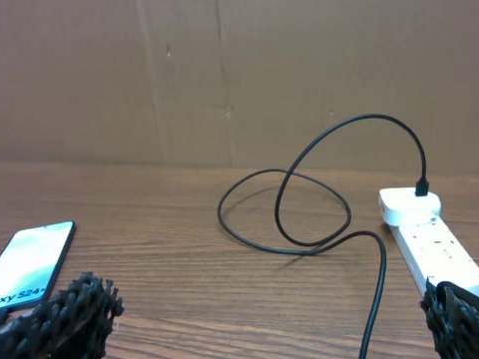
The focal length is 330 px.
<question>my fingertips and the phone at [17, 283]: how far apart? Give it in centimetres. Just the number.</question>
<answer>39.5</answer>
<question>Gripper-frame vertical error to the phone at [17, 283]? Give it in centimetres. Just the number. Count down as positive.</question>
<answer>18.3</answer>
